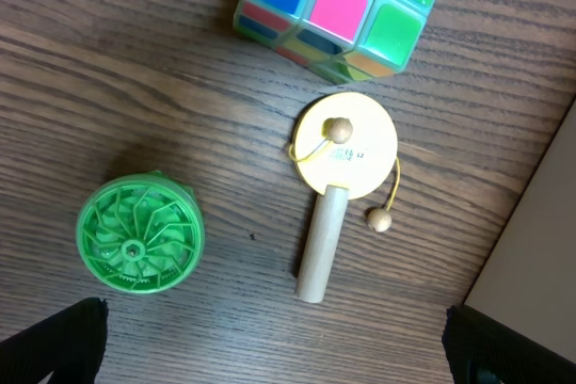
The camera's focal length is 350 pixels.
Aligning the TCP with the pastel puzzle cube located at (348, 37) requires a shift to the right.
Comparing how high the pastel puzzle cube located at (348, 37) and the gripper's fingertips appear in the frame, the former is higher.
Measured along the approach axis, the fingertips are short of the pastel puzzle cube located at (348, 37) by 0.04 metres.
